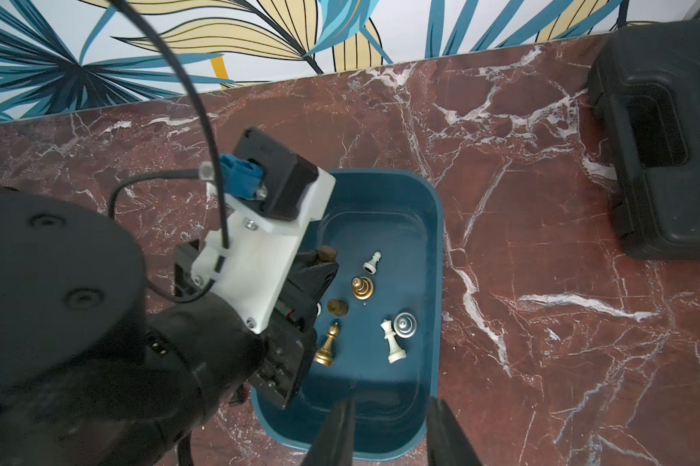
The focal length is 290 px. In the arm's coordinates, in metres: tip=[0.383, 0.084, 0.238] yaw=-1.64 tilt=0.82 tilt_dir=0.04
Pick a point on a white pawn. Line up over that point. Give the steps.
White pawn: pixel (397, 354)
Where the gripper would land: (415, 379)
Offset right in the image ≈ -0.018 m
Offset up in the image ≈ 0.023 m
Image right, in the arm's axes = (cos(yaw), sin(yaw)) = (cos(-1.64), sin(-1.64)) = (-0.069, -0.998)
Image up, in the arm's axes = (-sin(yaw), cos(yaw)) = (0.998, -0.069)
Move = offset right × image right + offset up × image up = -0.018 × (-0.069, -0.998) + 0.023 × (0.998, -0.069) = (0.024, 0.016) m
Target = tip + move = (0.383, 0.084) + (0.024, 0.016) = (0.407, 0.100) m
Distance to move = √(0.024² + 0.016²) = 0.029 m
Lined up before the move (within 0.02 m)? 0.029 ≥ 0.02, so no
